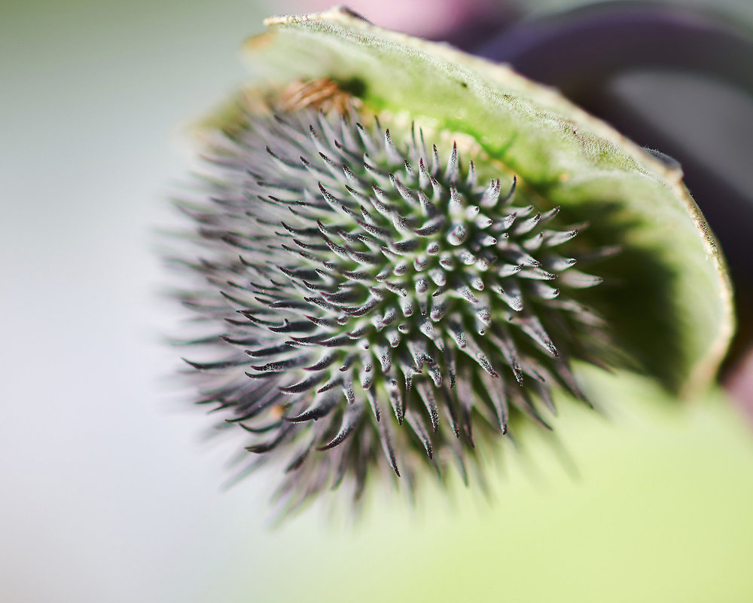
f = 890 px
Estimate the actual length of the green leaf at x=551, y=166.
I'd guess 0.026 m.
